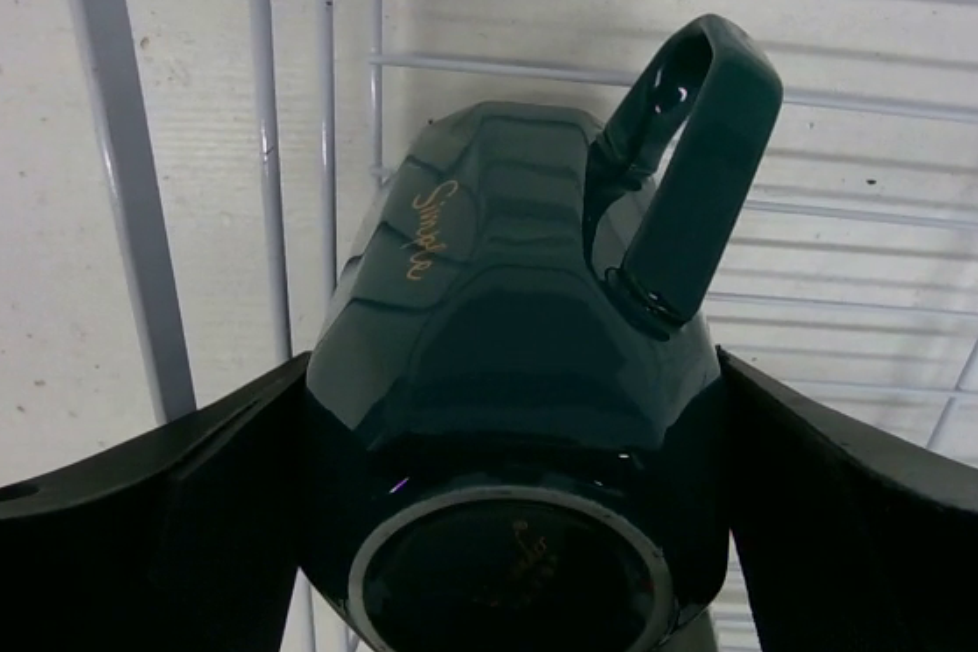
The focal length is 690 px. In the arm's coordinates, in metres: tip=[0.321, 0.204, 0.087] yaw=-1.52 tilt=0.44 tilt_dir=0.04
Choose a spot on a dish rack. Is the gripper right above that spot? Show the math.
Dish rack: at (873, 307)
Spot straight below the gripper: (512, 349)
Gap right in the image ≈ 0.124 m
Gap up in the image ≈ -0.033 m (measured parallel to the ground, though from here the point appears above the landing spot)
Image right, in the arm's axes = (cos(yaw), sin(yaw)) = (cos(-1.52), sin(-1.52)) = (0.051, -0.999)
Image up, in the arm's axes = (-sin(yaw), cos(yaw)) = (0.999, 0.051)
Move = gap right × image right + gap up × image up = 0.124 × (0.051, -0.999) + (-0.033) × (0.999, 0.051) = (-0.027, -0.126) m
Target = tip + move = (0.321, 0.204) + (-0.027, -0.126) = (0.294, 0.078) m
Distance to move = √((-0.027)² + (-0.126)²) = 0.129 m
Lined up (within 0.02 m)? 0.129 ≥ 0.02, so no
